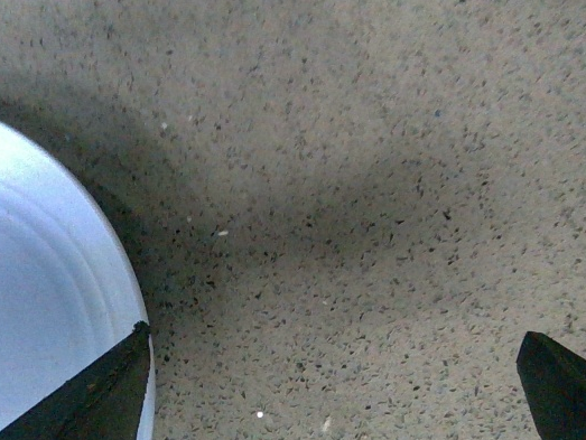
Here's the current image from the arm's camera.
(1) how far is it the surface at (152, 48) to the surface at (8, 55)
Tell me briefly.
Solution: Roughly 64 millimeters.
(2) Is the camera closer to the surface at (481, 97) than to the surface at (391, 437)? Write 1 for yes and 0 for no.
Solution: 0
(3) Compute the depth of the surface at (8, 55) in camera coordinates. Tell me briefly.
Solution: 202 millimeters.
(4) I want to know how far the surface at (152, 48) is from the camera. Tell me briefly.
Solution: Its depth is about 206 millimeters.
(5) Give me the depth of the surface at (43, 189). Tell me briefly.
Solution: Close to 170 millimeters.
(6) Compute the norm of the vector from the surface at (570, 1) to the surface at (391, 437). Tell me briefly.
Solution: My estimate is 216 millimeters.
(7) How long would a straight line from the surface at (355, 155) to the surface at (481, 97) be? Tell me briefly.
Solution: Around 64 millimeters.
